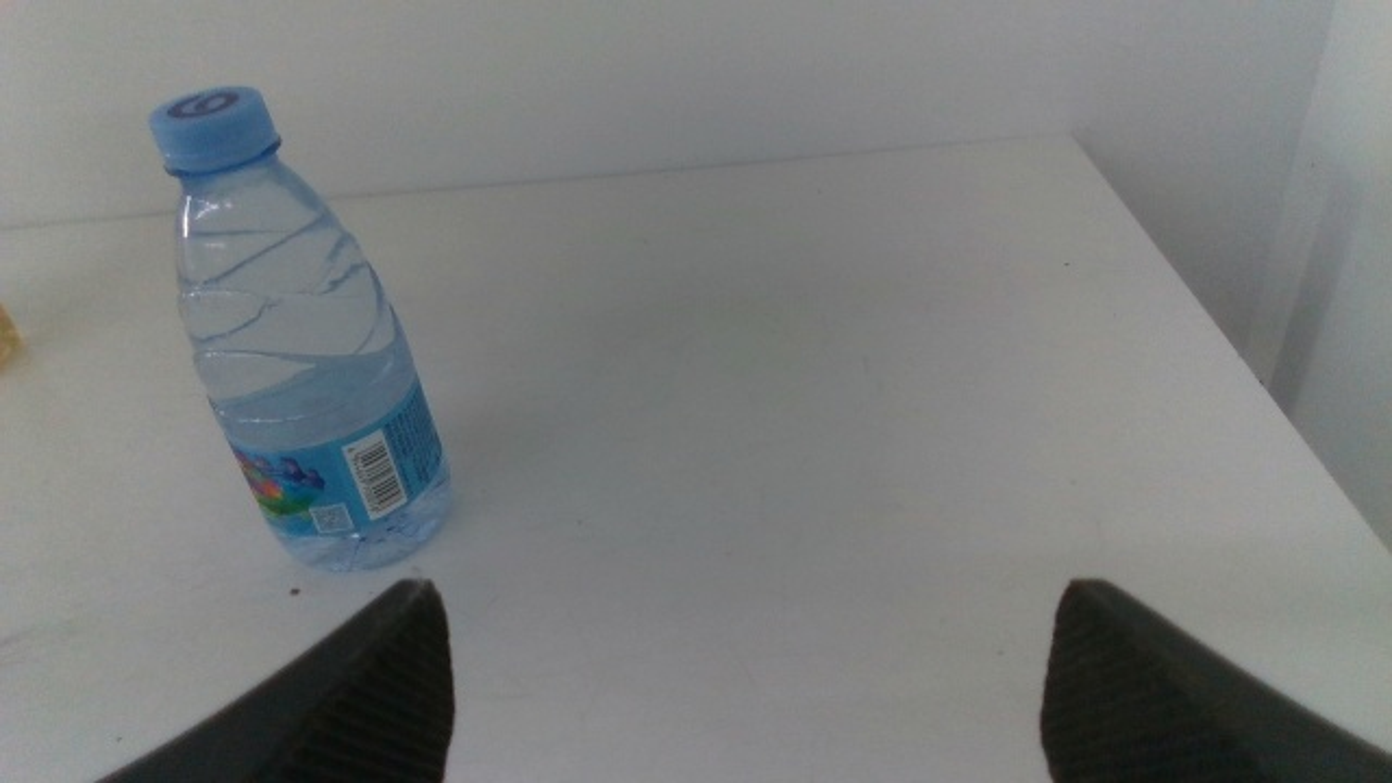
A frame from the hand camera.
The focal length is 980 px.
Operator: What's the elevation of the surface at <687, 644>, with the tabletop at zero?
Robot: 0 millimeters.
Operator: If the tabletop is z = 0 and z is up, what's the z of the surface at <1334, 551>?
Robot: 0 millimeters.
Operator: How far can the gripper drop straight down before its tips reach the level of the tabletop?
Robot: 152 millimeters.
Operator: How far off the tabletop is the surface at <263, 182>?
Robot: 142 millimeters.
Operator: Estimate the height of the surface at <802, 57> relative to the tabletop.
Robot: 61 millimeters.
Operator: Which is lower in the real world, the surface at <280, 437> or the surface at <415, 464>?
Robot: The surface at <415, 464>.
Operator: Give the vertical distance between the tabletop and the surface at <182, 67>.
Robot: 88 millimeters.
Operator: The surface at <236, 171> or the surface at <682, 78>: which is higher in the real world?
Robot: The surface at <236, 171>.
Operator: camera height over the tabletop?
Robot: 248 millimeters.
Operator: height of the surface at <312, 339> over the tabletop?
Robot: 94 millimeters.
